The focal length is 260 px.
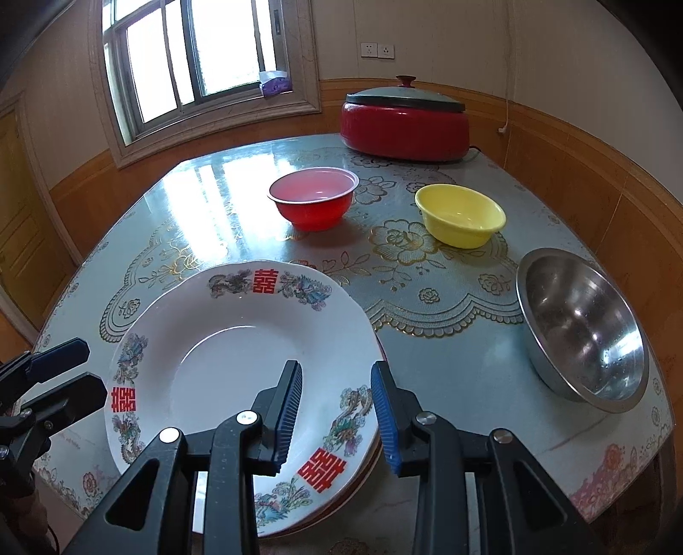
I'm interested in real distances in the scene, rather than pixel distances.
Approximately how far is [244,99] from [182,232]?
1234mm

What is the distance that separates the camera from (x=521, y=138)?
1.016 meters

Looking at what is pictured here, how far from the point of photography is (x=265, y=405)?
89 mm

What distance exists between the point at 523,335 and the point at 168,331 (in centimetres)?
31.9

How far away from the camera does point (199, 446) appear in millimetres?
66

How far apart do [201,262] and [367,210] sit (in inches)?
9.48

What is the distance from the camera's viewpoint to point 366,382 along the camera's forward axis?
0.139 metres

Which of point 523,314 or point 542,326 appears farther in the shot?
point 542,326

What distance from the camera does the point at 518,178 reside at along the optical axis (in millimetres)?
1176

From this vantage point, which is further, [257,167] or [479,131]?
[479,131]

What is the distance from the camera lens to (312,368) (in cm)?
17.3

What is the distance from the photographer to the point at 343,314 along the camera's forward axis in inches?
6.86

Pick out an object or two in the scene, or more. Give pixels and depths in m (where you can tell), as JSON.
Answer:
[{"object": "red bowl", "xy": [313, 199]}, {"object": "yellow bowl", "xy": [461, 216], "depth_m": 0.328}, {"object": "steel bowl", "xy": [580, 325]}, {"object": "dark lid", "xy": [405, 95], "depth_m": 0.418}]

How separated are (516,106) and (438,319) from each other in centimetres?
164.8

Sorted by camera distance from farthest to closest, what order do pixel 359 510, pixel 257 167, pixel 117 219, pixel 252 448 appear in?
pixel 117 219
pixel 257 167
pixel 359 510
pixel 252 448

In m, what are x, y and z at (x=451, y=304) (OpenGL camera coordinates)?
(0.112, -0.006, -0.237)

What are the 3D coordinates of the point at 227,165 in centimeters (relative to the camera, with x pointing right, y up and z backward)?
(-29.4, 36.0, -60.2)

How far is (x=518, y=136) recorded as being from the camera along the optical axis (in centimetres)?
103.1
